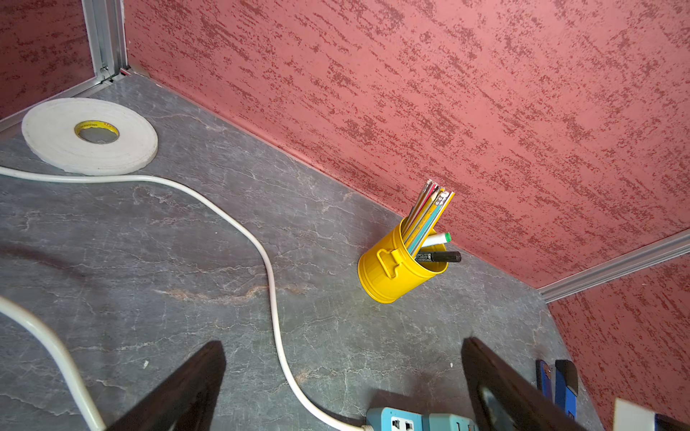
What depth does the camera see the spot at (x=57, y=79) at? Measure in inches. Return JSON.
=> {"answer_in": 14.4}
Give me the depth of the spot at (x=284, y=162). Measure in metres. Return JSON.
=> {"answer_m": 0.475}
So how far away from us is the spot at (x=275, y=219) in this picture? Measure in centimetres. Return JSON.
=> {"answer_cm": 39.1}
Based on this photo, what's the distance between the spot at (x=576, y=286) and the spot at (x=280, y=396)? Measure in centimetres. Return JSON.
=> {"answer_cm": 86.9}
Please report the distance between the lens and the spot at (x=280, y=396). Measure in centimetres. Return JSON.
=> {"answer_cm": 26.6}
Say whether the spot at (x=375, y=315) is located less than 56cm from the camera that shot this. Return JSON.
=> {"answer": true}
